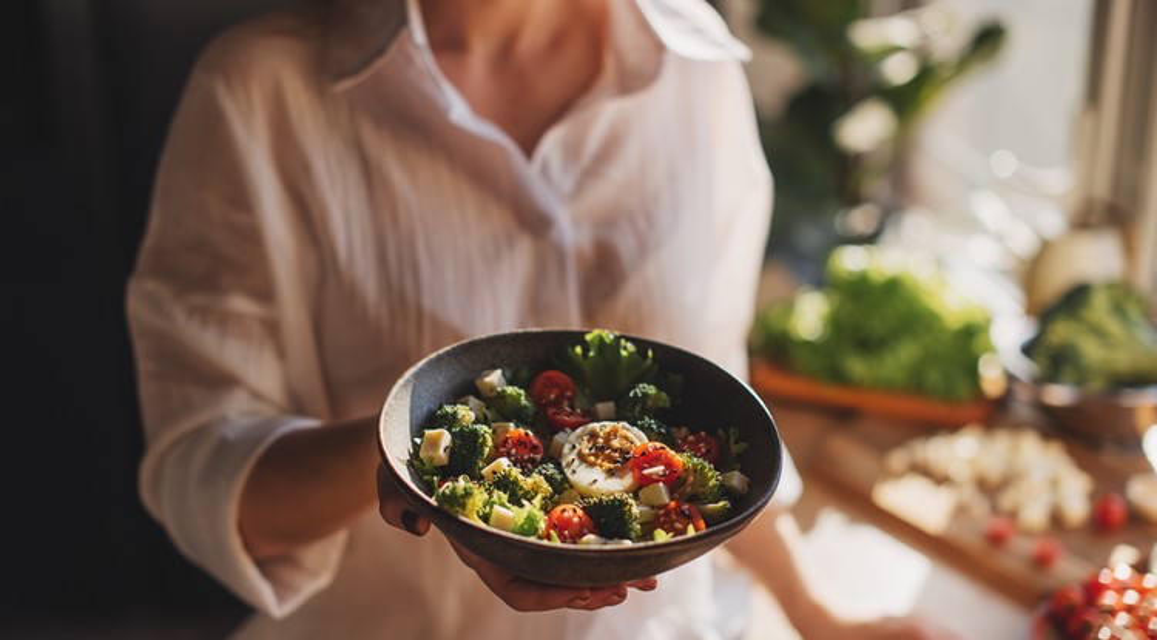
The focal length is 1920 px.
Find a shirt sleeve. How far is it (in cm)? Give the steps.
Pixel: (215, 350)
Edges: (201, 64), (238, 596)
Size in pixels = sqrt((238 - 201)^2 + (596 - 64)^2) = 533 px
True size: about 34.5 cm
Distance from the camera = focal length * true size / size in pixels = 1920 * 34.5 / 533 = 124.3 cm
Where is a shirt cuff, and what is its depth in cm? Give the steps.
Pixel: (212, 511)
Edges: (172, 431), (300, 605)
Size in pixels = sqrt((300 - 172)^2 + (605 - 431)^2) = 216 px
True size: about 13.8 cm
Distance from the camera = focal length * true size / size in pixels = 1920 * 13.8 / 216 = 122.7 cm
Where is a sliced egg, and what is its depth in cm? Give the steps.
Pixel: (602, 457)
Edges: (571, 483), (637, 429)
Size in pixels = sqrt((637 - 571)^2 + (483 - 429)^2) = 85 px
True size: about 4.4 cm
Distance from the camera = focal length * true size / size in pixels = 1920 * 4.4 / 85 = 99.4 cm
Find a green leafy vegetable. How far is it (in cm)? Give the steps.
Pixel: (881, 329)
Edges: (758, 316), (989, 341)
Size in pixels = sqrt((989 - 758)^2 + (341 - 316)^2) = 232 px
True size: about 21.1 cm
Distance from the camera = focal length * true size / size in pixels = 1920 * 21.1 / 232 = 174.6 cm
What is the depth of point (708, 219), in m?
1.37
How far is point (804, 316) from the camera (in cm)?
179.1
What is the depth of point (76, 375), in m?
2.04
